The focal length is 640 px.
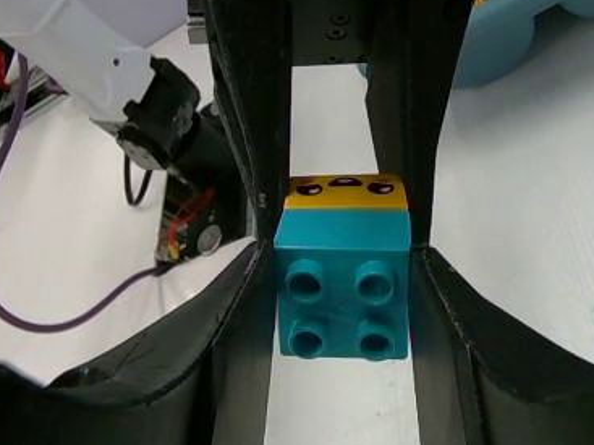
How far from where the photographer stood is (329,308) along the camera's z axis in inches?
5.86

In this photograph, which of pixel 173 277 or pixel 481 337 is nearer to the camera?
pixel 481 337

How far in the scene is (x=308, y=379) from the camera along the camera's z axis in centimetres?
48.5

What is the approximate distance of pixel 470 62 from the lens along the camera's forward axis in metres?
0.464

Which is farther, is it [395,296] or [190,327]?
[395,296]

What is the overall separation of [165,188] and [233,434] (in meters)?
0.625

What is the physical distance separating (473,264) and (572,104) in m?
0.138

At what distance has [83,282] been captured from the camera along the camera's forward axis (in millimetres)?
729

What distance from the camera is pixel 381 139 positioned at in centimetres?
20.1

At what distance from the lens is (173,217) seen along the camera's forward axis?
657 mm

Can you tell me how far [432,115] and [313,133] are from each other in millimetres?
443

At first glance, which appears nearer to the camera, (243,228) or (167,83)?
(167,83)

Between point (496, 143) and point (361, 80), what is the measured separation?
0.172m

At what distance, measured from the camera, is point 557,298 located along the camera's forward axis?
15.44 inches

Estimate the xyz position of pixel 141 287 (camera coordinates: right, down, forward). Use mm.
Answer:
(-155, 64, 660)

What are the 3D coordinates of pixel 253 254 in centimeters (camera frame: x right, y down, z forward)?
(-0.9, 0.7, 13.6)

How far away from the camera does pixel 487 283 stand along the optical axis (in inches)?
16.81

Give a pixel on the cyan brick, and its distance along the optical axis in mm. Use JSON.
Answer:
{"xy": [343, 292], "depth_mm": 147}
